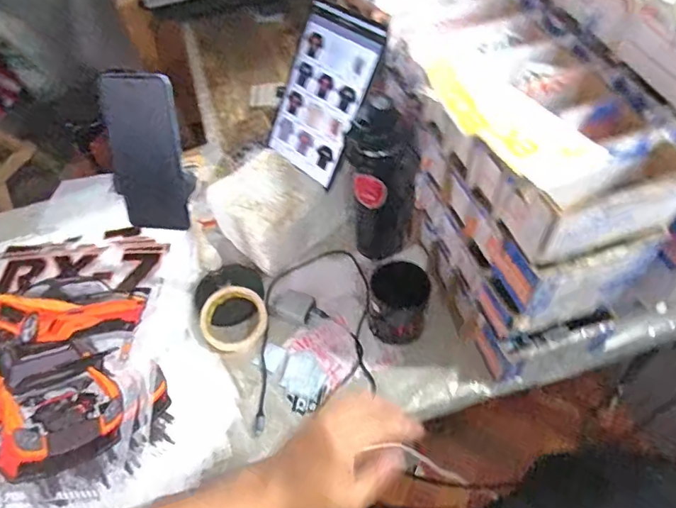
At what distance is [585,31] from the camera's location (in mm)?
620

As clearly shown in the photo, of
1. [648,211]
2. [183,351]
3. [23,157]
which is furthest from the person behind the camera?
[23,157]

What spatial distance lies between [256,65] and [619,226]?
1.211m

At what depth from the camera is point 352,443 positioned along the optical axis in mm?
441

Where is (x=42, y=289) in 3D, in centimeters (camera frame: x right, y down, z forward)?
(-49.5, 6.0, 85.8)

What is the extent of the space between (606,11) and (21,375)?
909 millimetres

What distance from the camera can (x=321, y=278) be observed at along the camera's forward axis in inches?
33.41

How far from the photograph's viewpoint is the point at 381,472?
44.8 cm

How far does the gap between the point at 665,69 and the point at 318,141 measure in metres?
0.474

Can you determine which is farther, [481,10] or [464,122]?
[481,10]

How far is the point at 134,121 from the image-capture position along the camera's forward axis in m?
0.559

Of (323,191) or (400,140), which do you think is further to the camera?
(323,191)

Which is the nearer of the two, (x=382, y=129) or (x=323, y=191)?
(x=382, y=129)

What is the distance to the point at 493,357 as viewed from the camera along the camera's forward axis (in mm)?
692

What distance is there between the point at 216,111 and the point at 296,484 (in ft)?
3.295

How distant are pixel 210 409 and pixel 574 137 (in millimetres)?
567

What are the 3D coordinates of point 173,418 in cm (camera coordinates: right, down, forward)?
(-22.6, 22.7, 70.6)

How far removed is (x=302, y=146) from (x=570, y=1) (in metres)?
0.434

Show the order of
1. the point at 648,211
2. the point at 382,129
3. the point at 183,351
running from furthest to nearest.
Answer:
the point at 183,351 > the point at 382,129 > the point at 648,211

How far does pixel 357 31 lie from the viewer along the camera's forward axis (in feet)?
2.522

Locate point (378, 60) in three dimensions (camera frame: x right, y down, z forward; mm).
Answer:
(58, -277, 738)

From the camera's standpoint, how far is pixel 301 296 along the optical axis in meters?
0.806

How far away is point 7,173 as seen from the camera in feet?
7.487
